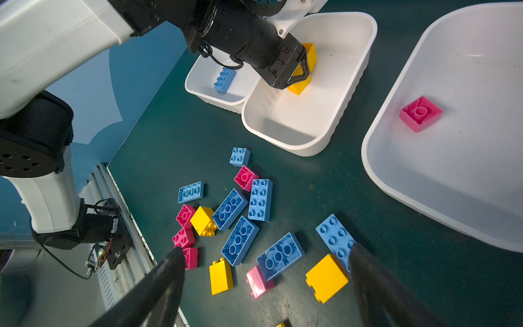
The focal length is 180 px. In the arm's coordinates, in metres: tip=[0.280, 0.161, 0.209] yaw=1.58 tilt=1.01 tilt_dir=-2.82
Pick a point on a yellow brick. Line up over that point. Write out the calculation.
Yellow brick: at (327, 277)
Going straight down, the gripper lands at: (323, 252)
Error right in the image ≈ 0.006 m
Error up in the image ≈ -0.024 m
Image right, in the arm's axes = (cos(yaw), sin(yaw)) = (cos(1.58), sin(1.58)) = (-0.009, 1.000)
Image up, in the arm's axes = (-sin(yaw), cos(yaw)) = (-1.000, -0.009)
Move = error right × image right + error up × image up = 0.006 × (-0.009, 1.000) + (-0.024) × (-1.000, -0.009) = (0.024, 0.006) m
Goal = tip + move = (0.280, 0.161) + (0.024, 0.006) = (0.304, 0.167) m
Distance to move = √(0.024² + 0.006²) = 0.025 m
Lined up before moving (within 0.02 m)? 0.025 ≥ 0.02, so no
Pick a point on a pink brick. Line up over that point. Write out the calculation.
Pink brick: at (184, 239)
Going straight down, the gripper lands at: (323, 252)
Error right in the image ≈ -0.247 m
Error up in the image ≈ 0.020 m
Image right, in the arm's axes = (cos(yaw), sin(yaw)) = (cos(1.58), sin(1.58)) = (-0.009, 1.000)
Image up, in the arm's axes = (-sin(yaw), cos(yaw)) = (-1.000, -0.009)
Move = error right × image right + error up × image up = -0.247 × (-0.009, 1.000) + 0.020 × (-1.000, -0.009) = (-0.018, -0.247) m
Goal = tip + move = (0.280, 0.161) + (-0.018, -0.247) = (0.262, -0.086) m
Distance to move = √((-0.018)² + (-0.247)²) = 0.248 m
Lined up before moving (within 0.02 m)? 0.248 ≥ 0.02, so no
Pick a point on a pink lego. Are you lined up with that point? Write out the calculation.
Pink lego: at (422, 112)
Going straight down, the gripper lands at: (323, 252)
Error right in the image ≈ 0.158 m
Error up in the image ≈ 0.159 m
Image right, in the arm's axes = (cos(yaw), sin(yaw)) = (cos(1.58), sin(1.58)) = (-0.009, 1.000)
Image up, in the arm's axes = (-sin(yaw), cos(yaw)) = (-1.000, -0.009)
Move = error right × image right + error up × image up = 0.158 × (-0.009, 1.000) + 0.159 × (-1.000, -0.009) = (-0.160, 0.157) m
Goal = tip + move = (0.280, 0.161) + (-0.160, 0.157) = (0.120, 0.318) m
Distance to move = √((-0.160)² + 0.157²) = 0.224 m
Lined up (within 0.02 m)? 0.224 ≥ 0.02, so no
